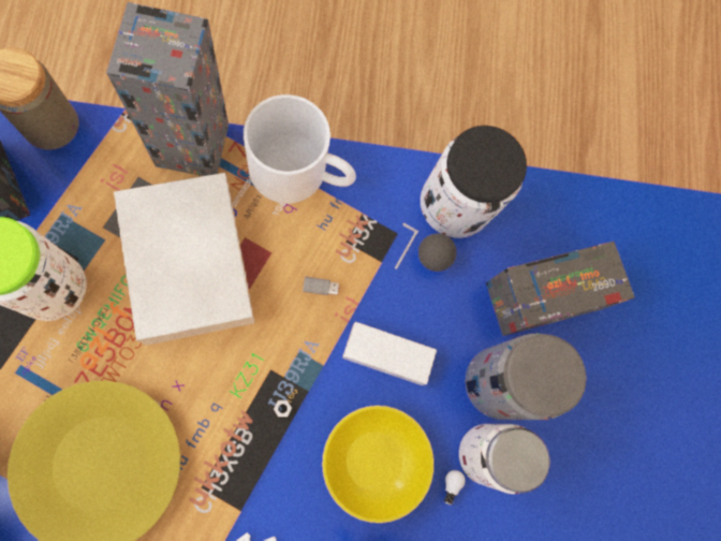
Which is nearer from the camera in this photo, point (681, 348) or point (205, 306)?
point (205, 306)

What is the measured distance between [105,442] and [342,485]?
24.7cm

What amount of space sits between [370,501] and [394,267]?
0.254m

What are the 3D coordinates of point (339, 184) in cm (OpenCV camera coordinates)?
(-2.3, -9.7, 71.3)

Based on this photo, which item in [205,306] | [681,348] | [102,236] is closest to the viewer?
[205,306]

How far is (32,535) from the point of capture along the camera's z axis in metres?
0.627

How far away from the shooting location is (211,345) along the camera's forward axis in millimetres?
686

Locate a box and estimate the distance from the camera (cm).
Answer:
[390, 353], 68.2 cm

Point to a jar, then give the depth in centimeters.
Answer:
(526, 378), 57.8 centimeters

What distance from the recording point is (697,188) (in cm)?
159.3

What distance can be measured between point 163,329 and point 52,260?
0.124 m

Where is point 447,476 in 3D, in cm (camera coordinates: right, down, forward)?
(9.2, 21.6, 67.3)

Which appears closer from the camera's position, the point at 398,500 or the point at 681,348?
the point at 398,500

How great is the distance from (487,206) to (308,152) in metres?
0.227

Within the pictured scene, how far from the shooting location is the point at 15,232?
54.8 cm

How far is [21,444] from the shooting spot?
2.045 feet

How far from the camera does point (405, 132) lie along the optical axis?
1.540m

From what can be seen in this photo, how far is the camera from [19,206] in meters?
0.670

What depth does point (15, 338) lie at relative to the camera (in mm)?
664
